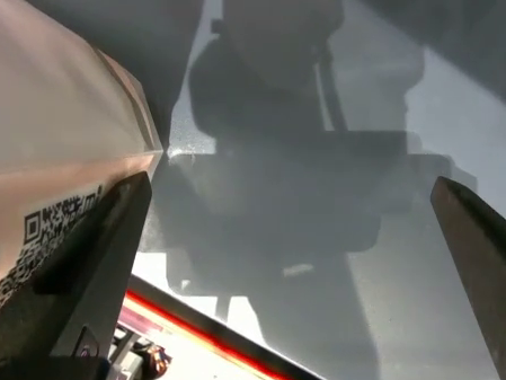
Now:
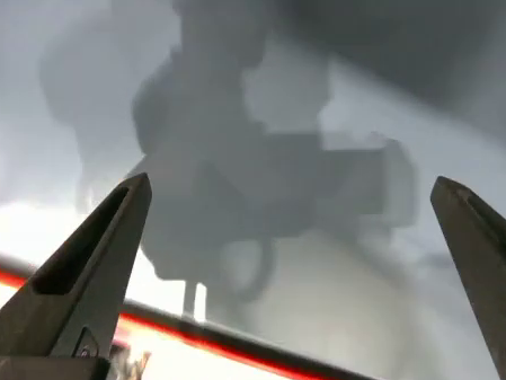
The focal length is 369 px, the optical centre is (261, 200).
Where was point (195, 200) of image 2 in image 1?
[370, 261]
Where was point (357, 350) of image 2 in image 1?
out of view
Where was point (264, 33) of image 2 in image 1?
[500, 83]
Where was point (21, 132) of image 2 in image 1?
[199, 149]
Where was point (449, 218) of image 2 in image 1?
on the gripper
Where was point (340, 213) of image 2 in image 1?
out of view
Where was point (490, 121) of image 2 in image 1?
out of view
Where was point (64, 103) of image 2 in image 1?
[254, 125]
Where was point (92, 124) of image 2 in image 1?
[279, 155]
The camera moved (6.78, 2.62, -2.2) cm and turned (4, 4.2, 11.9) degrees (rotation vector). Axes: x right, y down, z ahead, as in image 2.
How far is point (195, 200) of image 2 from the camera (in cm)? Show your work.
In image 1: (370, 261)
Lens distortion: small
With the camera's turn undone = (370, 261) rotated by (-4, -4.2, -11.9) degrees = (355, 265)
Disparity in x = 355 - 195 = 160 px
Pixels from centre = 355 - 261 = 94 px
Depth = (focal length * move right - pixels from centre * move ahead) / disparity = (369 * 6.78 - 94 * (-2.2)) / 160 = (2501.82 - (-206.8)) / 160 = 2708.62 / 160 = 16.9 cm
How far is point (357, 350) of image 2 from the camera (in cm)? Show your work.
In image 1: out of view, so can't triangulate
Depth by eye: about 18.5 cm
